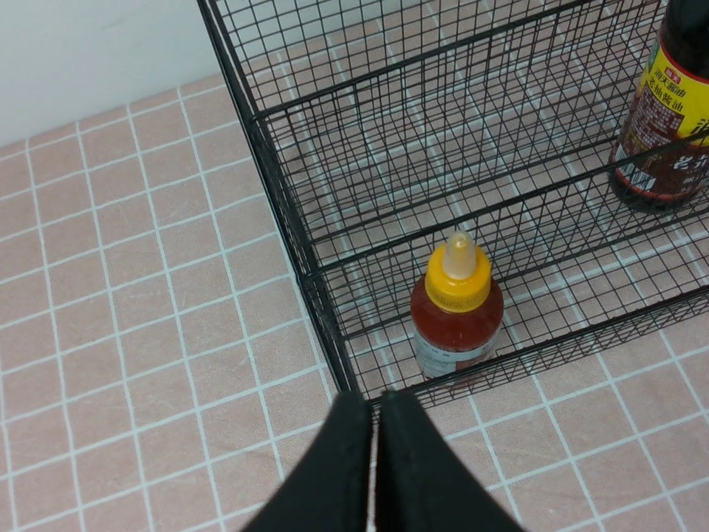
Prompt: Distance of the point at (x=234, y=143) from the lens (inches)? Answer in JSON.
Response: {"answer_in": 23.0}

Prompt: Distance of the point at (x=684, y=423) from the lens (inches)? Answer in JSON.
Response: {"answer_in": 17.6}

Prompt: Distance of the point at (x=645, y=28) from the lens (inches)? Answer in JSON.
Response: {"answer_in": 22.9}

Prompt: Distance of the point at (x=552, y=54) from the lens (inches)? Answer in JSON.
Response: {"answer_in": 23.0}

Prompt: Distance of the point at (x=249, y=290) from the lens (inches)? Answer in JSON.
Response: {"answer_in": 20.8}

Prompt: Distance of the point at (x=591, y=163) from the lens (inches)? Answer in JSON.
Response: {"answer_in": 21.1}

